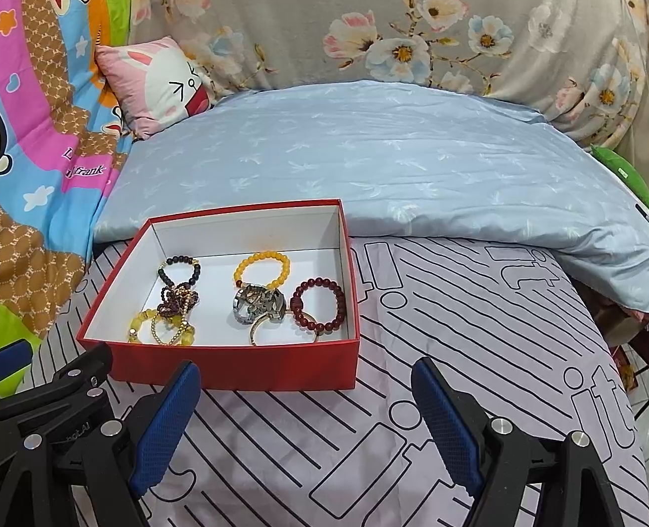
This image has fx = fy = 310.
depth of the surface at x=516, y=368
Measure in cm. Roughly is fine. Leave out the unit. 22
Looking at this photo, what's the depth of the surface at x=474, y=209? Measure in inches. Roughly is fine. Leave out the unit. 14
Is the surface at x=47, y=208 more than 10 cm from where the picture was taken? Yes
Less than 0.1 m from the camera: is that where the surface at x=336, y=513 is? No
